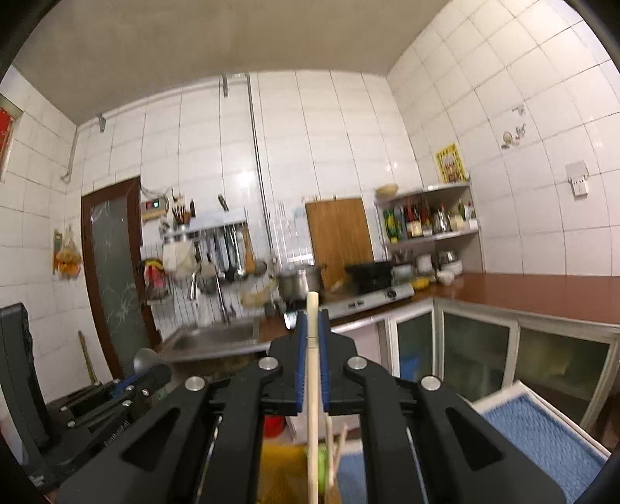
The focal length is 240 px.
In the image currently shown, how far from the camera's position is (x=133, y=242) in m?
1.373

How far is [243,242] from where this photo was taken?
1.504 m

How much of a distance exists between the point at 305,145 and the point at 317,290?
1.094m

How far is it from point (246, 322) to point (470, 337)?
4.171 ft

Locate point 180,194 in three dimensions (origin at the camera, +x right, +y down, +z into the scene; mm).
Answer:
(-913, -426, 1458)

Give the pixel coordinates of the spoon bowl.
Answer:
(145, 361)

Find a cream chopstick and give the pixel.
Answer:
[312, 349]

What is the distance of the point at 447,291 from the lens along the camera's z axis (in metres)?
1.187

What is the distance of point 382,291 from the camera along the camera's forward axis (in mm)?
1206

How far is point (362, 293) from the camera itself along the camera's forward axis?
48.91 inches

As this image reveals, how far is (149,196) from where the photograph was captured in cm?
139.3

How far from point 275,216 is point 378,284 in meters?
0.808

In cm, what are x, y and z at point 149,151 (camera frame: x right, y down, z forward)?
(-124.1, -79.6, 140.2)

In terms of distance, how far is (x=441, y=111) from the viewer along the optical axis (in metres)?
1.409

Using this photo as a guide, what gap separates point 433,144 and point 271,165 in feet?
4.296

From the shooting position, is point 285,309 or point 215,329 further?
point 215,329

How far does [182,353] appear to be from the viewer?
924 mm

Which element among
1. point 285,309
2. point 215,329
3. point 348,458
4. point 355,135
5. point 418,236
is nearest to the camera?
point 348,458

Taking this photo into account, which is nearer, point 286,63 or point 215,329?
point 215,329
